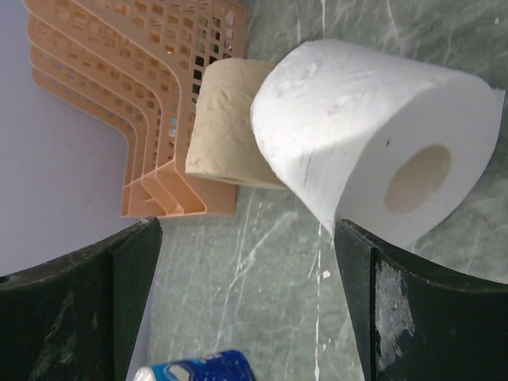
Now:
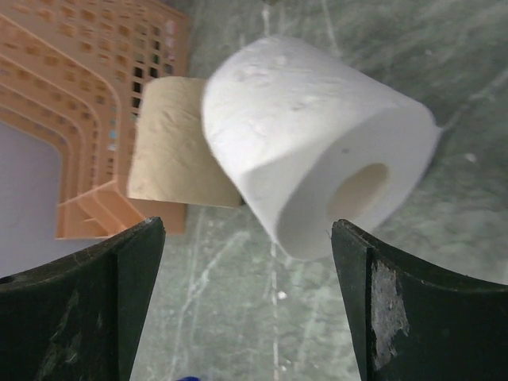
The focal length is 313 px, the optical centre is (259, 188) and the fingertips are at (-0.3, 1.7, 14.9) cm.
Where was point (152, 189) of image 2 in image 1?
[208, 162]
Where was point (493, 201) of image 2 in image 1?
out of view
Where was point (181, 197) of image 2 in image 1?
[234, 170]
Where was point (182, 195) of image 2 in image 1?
[235, 169]
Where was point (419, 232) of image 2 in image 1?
[476, 210]
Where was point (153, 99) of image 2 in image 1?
[212, 80]
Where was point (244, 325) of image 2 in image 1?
[287, 303]
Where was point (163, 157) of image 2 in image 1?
[219, 133]
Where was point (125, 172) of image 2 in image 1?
[183, 153]
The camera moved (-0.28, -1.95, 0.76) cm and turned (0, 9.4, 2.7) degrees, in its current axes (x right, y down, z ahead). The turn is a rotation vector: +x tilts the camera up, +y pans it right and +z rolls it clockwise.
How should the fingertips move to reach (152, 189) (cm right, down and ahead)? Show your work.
Same point in image 1: (208, 162)
Lens distortion: small
Without the rotation = (208, 162) rotated by (0, -9.4, -2.7) degrees = (152, 165)
Disparity in y = 165 − 189 = -24 px
Pixels from centre = 165 − 188 = -23 px
Depth = (focal length × move down − pixels from centre × move ahead) / disparity = (313 × (-1.95) − (-23) × 0.76) / (-24) = (-610.35 − (-17.48)) / (-24) = -592.87 / (-24) = 24.7 cm
Right of the camera = (x − centre x) × depth / focal length = (152 − 259) × 24.7 / 313 = -8.4 cm
Down from the camera = (y − centre y) × depth / focal length = (189 − 188) × 24.7 / 313 = 0.1 cm
From the fingertips = (right, down, depth) − fingertips = (-8.4, 0.1, 24.7) − (-0.3, 1.7, 14.9) = (-8.1, -1.6, 9.8) cm
Would the fingertips close on that exact spot? no
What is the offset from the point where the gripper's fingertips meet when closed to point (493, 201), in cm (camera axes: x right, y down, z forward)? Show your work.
Same point in image 1: out of view, so can't triangulate
Estimated depth ≈ 16.8 cm
Right of the camera = (x − centre x) × depth / focal length = (493 − 259) × 16.8 / 313 = 12.6 cm
Down from the camera = (y − centre y) × depth / focal length = (201 − 188) × 16.8 / 313 = 0.7 cm
From the fingertips = (right, down, depth) − fingertips = (12.6, 0.7, 16.8) − (-0.3, 1.7, 14.9) = (12.9, -1.0, 1.9) cm
Would the fingertips close on that exact spot? no
